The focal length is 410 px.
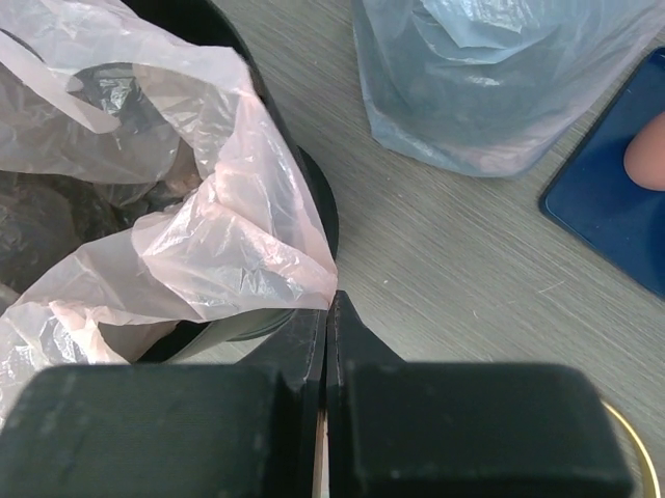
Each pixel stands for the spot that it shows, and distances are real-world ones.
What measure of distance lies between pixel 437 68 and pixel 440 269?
8.46 inches

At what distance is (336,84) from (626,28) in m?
0.264

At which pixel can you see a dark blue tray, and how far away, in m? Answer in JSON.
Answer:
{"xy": [613, 208], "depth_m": 0.402}

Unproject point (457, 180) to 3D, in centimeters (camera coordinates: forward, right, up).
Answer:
(42.2, 12.8, 7.1)

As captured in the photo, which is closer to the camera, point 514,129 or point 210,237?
point 210,237

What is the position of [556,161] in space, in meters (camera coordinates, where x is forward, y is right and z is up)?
(0.416, 0.229, 0.090)

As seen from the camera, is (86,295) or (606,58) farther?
(606,58)

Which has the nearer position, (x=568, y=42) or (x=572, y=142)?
(x=568, y=42)

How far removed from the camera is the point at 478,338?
0.408 m

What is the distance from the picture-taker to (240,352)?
1.400 feet

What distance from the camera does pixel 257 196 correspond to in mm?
133

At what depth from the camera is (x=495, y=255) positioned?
413 millimetres

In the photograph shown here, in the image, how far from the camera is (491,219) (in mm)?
416

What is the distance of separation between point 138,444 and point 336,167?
1.363 feet

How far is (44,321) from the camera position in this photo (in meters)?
0.154

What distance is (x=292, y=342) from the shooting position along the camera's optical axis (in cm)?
9.3

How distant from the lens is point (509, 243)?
16.25 inches

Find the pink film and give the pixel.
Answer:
(208, 208)

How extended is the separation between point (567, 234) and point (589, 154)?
8.6cm
